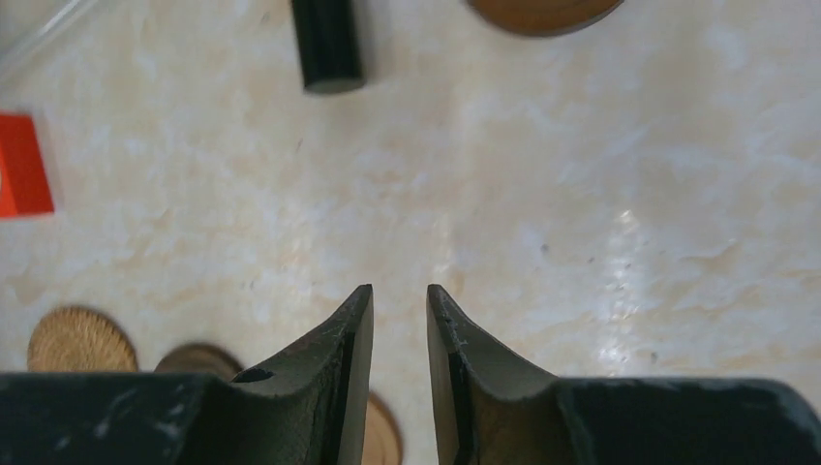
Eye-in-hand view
- the tan coaster at pixel column 77, row 343 forward distance from tips along the approach axis: 65 millimetres
- the tan coaster at pixel column 77, row 343 offset from gripper (L/R): 257 millimetres left
- the red block camera distance: 305 millimetres
